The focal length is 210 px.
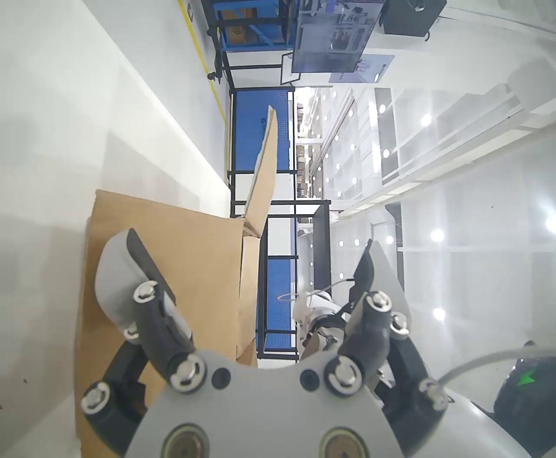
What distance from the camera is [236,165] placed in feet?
11.91

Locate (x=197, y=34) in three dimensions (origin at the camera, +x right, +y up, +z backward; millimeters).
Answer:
(-696, 2021, -1999)

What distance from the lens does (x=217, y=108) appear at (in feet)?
9.43

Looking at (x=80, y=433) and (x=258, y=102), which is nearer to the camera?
(x=80, y=433)

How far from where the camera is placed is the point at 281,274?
3.33 m

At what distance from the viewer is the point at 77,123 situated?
186 mm

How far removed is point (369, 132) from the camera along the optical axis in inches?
196.35

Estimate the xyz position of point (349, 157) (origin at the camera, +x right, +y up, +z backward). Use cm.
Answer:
(239.8, 216.4, -589.2)

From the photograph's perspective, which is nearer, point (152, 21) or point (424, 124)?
point (152, 21)

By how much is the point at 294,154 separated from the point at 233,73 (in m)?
1.65

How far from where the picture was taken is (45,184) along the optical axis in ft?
0.53

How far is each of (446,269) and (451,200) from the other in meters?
1.40

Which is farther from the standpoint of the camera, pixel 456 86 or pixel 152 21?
pixel 456 86

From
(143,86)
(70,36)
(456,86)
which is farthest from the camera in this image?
(456,86)

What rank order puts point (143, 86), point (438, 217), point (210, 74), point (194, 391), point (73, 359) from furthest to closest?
point (438, 217) → point (210, 74) → point (143, 86) → point (73, 359) → point (194, 391)

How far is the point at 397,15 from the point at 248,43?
6.542 feet

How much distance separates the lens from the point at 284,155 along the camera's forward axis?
3.66 m

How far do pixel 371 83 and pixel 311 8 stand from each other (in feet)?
7.03

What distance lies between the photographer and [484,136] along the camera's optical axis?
3395mm

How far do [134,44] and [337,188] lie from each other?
5.94m

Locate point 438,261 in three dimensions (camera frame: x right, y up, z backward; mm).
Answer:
(3468, -576, -4040)

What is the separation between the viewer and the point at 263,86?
362.2 cm

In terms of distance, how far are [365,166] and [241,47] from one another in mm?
3954
